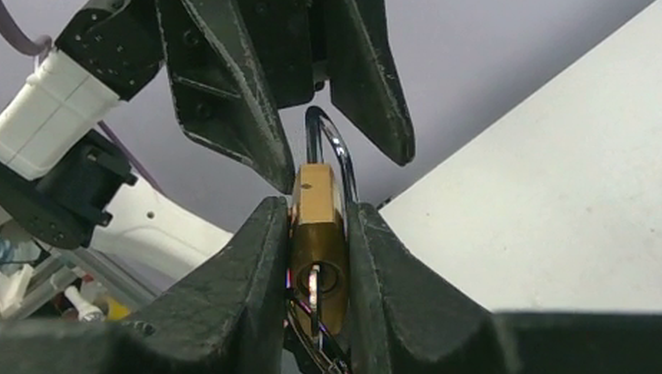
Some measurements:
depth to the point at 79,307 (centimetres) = 105.4
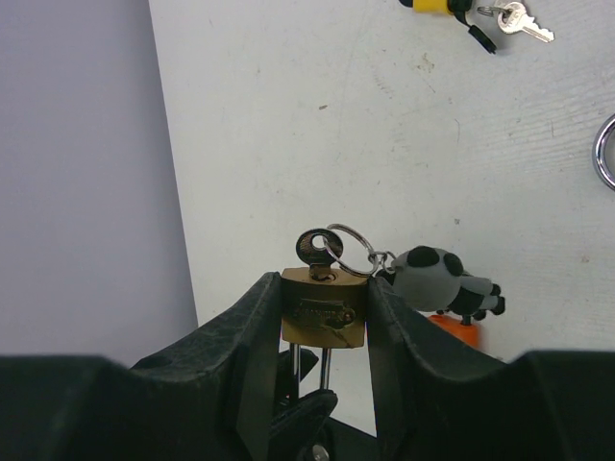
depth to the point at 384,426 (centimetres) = 10.0
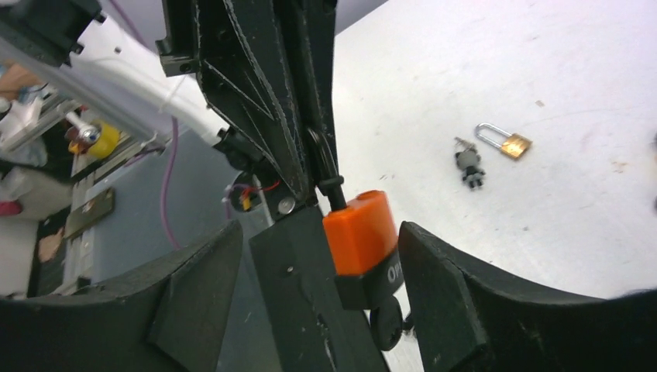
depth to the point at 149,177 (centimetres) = 76.2
